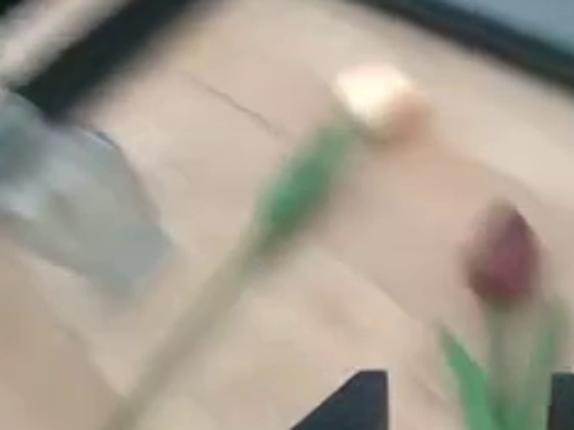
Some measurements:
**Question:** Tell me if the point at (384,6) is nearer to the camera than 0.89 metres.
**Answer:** yes

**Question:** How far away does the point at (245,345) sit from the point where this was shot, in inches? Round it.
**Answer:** about 17 inches

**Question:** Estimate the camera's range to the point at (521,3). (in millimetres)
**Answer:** about 1851 millimetres

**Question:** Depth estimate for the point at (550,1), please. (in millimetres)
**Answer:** about 1814 millimetres

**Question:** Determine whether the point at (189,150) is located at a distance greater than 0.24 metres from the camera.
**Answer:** yes

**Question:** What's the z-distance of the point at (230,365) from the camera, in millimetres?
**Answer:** about 436 millimetres

